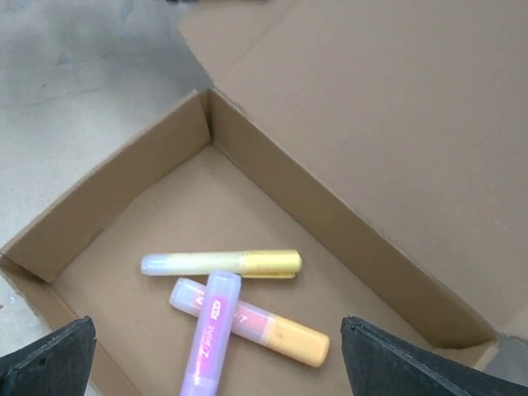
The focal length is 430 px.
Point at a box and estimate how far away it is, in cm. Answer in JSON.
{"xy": [378, 148], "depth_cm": 28.6}
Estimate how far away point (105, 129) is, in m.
0.40
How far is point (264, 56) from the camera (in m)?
0.32
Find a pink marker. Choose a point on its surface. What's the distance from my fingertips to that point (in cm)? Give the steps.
Where the fingertips would meet: pixel (218, 315), depth ≈ 14.8 cm
Pink marker: pixel (199, 387), depth ≈ 28.0 cm
Ahead = object depth − fingertip depth = 28.0 − 14.8 = 13.2 cm
Right of the fingertips ≈ -1.4 cm
Down from the fingertips ≈ 7.2 cm
Total distance = √(ahead² + right² + down²) = √(13.2² + (-1.4)² + 7.2²) = 15.1 cm
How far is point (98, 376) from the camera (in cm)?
27.2
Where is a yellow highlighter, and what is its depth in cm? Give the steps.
Location: (254, 263)
Edges: (142, 264), (301, 264)
Apparent size = 301 − 142 = 159 px
Physical size ≈ 11.8 cm
Distance = focal length × physical size / apparent size = 430 × 11.8 / 159 = 31.9 cm
